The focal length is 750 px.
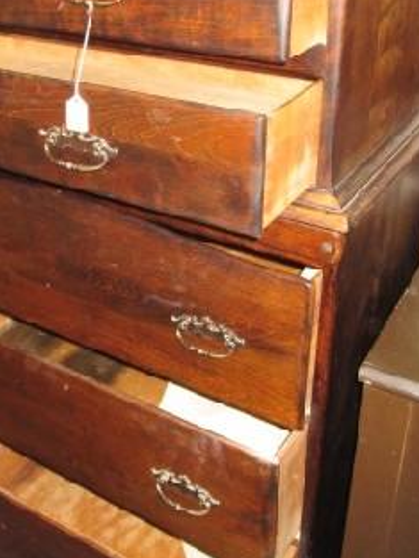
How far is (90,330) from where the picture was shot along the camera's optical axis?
0.97 m

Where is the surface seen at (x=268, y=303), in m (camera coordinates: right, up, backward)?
(0.06, -0.03, -0.82)

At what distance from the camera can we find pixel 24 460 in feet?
4.24

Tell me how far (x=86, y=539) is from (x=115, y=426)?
0.19 m

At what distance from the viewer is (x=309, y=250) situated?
2.71ft

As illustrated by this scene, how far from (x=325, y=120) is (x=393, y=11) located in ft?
0.58

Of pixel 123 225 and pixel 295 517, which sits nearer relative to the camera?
pixel 123 225

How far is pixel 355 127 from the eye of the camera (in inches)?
33.2

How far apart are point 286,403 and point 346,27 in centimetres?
41

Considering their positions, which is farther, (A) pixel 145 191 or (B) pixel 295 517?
(B) pixel 295 517

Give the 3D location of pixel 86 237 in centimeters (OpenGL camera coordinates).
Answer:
(-15, 5, -90)

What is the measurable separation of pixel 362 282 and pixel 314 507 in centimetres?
32

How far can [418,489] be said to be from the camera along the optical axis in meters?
0.93

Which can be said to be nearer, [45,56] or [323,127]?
[323,127]

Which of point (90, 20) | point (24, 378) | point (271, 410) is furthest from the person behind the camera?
point (24, 378)

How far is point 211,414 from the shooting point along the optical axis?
1.09 meters

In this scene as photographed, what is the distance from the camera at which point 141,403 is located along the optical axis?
95cm

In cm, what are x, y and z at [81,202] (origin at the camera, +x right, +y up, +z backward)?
(-15, 9, -89)

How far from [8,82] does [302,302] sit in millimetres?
394

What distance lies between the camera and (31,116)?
2.59 feet

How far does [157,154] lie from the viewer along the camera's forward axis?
0.72 meters

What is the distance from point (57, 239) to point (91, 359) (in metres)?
0.35

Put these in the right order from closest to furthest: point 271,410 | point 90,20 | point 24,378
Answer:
point 90,20, point 271,410, point 24,378
